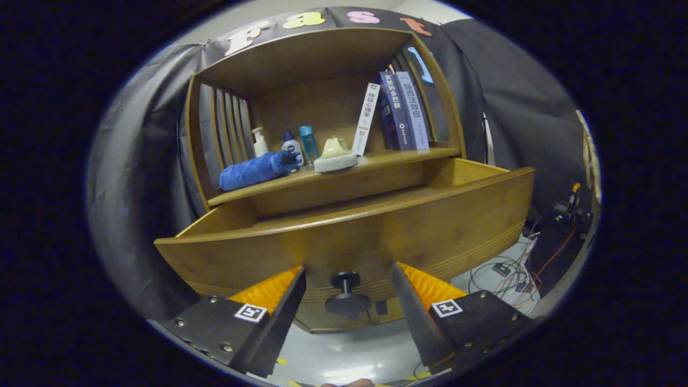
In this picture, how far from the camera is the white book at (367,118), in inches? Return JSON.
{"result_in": 16.5}

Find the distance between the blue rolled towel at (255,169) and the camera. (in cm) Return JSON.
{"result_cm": 32.3}

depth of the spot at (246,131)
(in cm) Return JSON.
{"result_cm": 50.1}

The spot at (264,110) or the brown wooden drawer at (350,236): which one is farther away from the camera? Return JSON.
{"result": "spot at (264,110)"}

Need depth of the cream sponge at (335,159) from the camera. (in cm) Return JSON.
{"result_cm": 26.5}

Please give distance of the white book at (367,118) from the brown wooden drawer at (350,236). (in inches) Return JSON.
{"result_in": 15.8}

